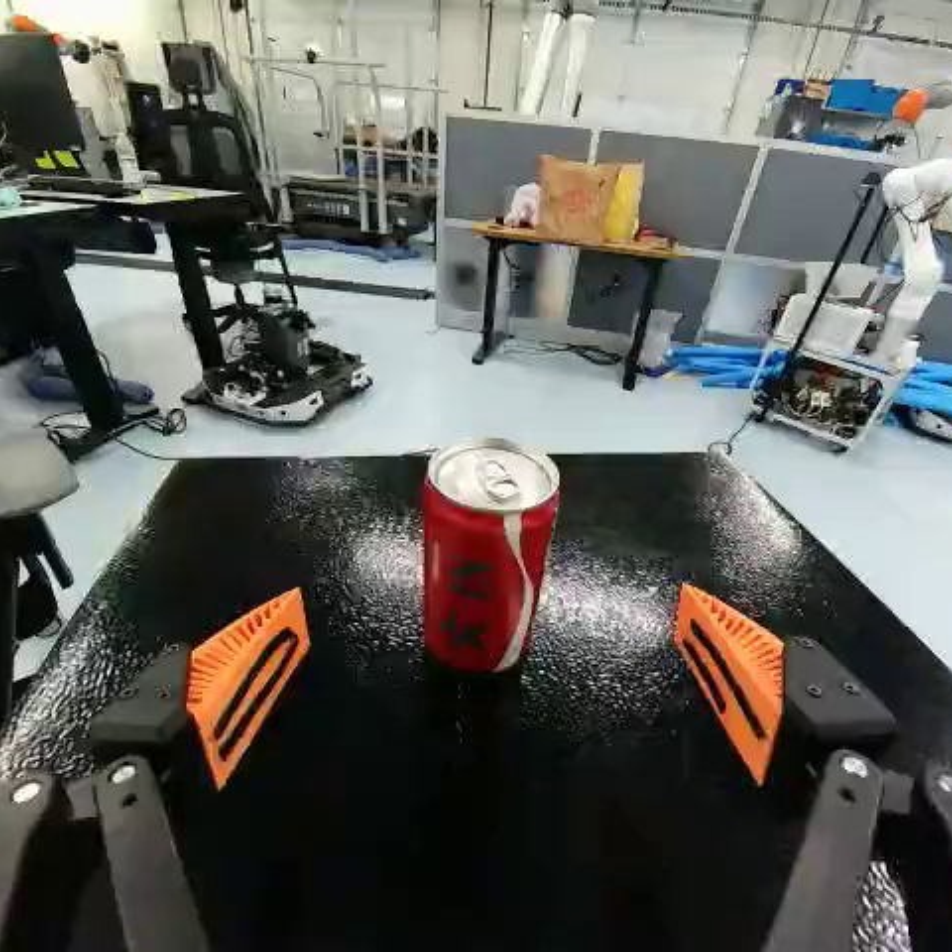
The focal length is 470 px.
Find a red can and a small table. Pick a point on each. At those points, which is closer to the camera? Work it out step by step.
Red can: at (482, 576), depth ≈ 19.4 cm
Small table: at (582, 242), depth ≈ 213.4 cm
Depths: 19.4 < 213.4
Answer: red can
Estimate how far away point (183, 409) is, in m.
1.999
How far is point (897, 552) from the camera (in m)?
1.684
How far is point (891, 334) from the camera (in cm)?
209.8
